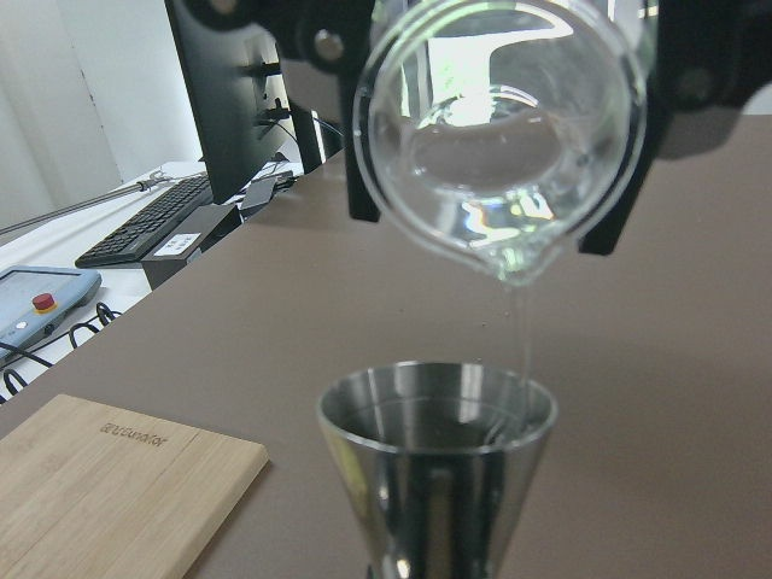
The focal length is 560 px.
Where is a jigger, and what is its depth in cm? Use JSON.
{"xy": [408, 461], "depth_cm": 9.1}
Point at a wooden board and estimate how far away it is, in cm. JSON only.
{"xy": [113, 491], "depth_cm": 42.3}
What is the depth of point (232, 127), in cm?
93.4
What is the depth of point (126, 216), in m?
1.284
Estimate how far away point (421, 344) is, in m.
0.566
